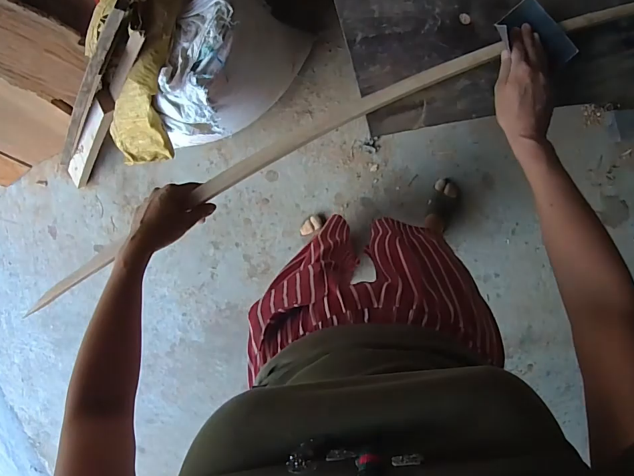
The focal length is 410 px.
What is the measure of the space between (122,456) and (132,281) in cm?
20.2

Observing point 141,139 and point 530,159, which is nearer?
point 530,159

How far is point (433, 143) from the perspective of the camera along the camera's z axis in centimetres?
120.9

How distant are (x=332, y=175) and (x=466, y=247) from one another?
0.48 meters

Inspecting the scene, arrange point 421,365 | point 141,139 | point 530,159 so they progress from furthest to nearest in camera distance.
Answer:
point 141,139 > point 530,159 > point 421,365

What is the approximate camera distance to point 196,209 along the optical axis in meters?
0.53

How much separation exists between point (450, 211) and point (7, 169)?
164.1 centimetres

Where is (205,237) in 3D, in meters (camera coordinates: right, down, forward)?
(-0.366, -0.005, 1.316)

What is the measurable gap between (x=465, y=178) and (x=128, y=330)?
1.09 metres

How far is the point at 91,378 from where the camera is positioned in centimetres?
32.7

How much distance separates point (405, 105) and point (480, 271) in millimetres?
900

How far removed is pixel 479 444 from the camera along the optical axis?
16.5 cm

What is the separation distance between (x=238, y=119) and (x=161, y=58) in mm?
280

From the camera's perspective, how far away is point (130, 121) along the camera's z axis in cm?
84.5

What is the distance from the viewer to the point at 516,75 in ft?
1.35

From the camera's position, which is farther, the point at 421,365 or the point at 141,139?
the point at 141,139

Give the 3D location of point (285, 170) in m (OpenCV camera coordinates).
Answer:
(-0.097, -0.210, 1.273)

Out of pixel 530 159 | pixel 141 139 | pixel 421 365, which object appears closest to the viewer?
pixel 421 365

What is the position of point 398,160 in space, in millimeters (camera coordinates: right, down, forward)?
(250, -239, 1239)

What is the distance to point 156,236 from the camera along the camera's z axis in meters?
0.47

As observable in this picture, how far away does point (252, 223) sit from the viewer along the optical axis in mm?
1313

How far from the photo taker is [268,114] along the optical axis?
124.6 centimetres
